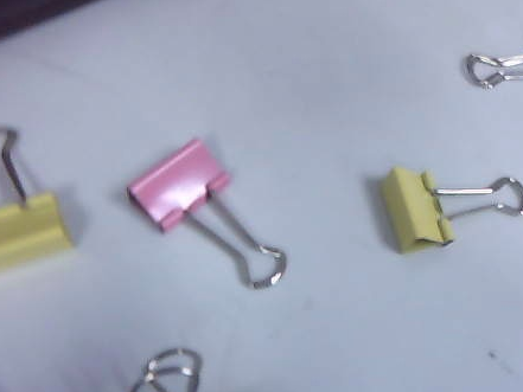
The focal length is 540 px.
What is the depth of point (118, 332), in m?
0.139
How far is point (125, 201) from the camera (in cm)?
15.3
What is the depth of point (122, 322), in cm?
14.0
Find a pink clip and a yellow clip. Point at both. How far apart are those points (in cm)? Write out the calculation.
Pink clip: pixel (180, 182), depth ≈ 15.2 cm
Yellow clip: pixel (6, 236), depth ≈ 13.7 cm
Difference in the image plane ≈ 4.3 cm
Depth difference = 15.2 − 13.7 = 1.5 cm
Total distance = √(difference in the image plane² + depth difference²) = √(4.3² + 1.5²) = 4.6 cm
